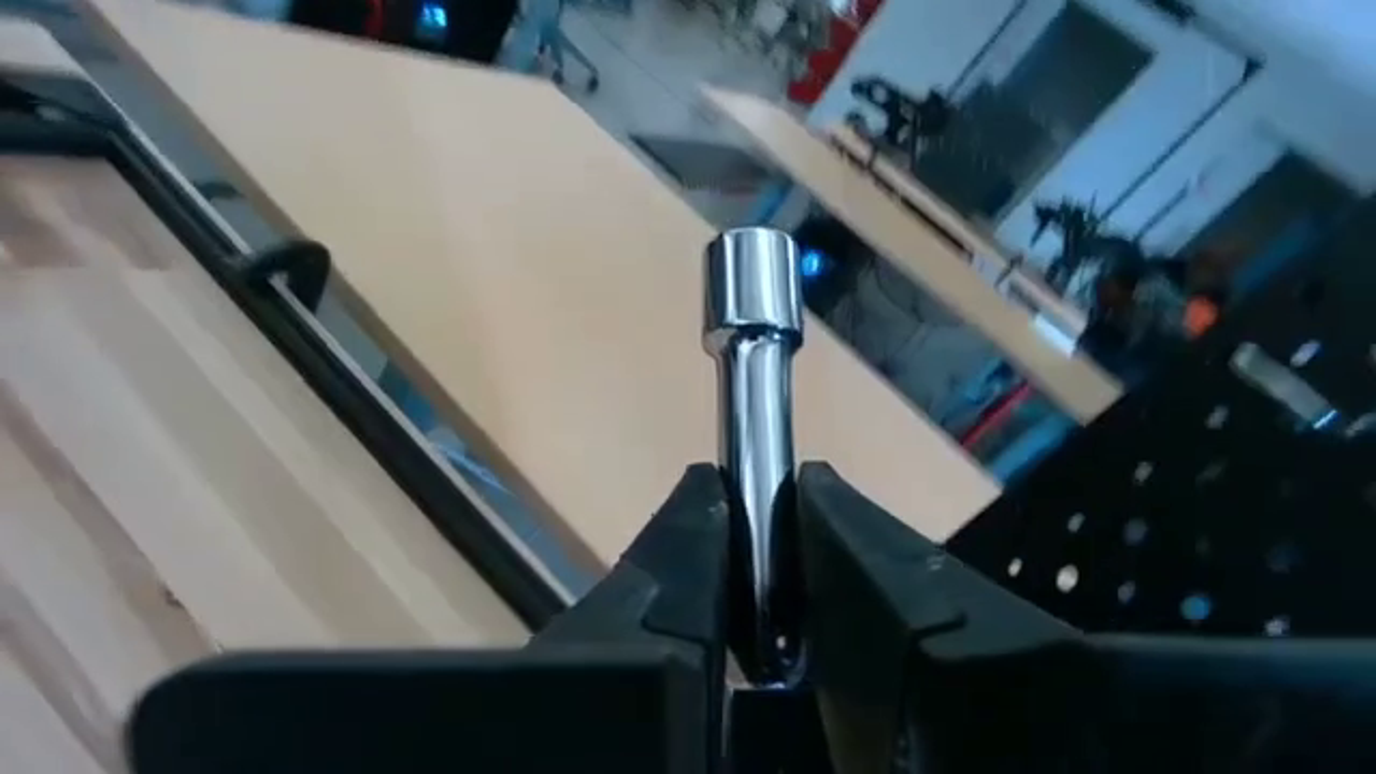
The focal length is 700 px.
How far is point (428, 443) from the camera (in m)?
0.492
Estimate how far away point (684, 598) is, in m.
0.067
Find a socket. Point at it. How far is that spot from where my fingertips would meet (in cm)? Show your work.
Where the fingertips would meet: at (753, 501), depth ≈ 10.9 cm
Socket: at (751, 409), depth ≈ 10.6 cm
Ahead = object depth - fingertip depth = 10.6 - 10.9 = -0.3 cm
Right of the fingertips ≈ -0.1 cm
Down from the fingertips ≈ -1.4 cm
Distance = √(ahead² + right² + down²) = √((-0.3)² + (-0.1)² + (-1.4)²) = 1.4 cm
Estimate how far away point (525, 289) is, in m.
0.726
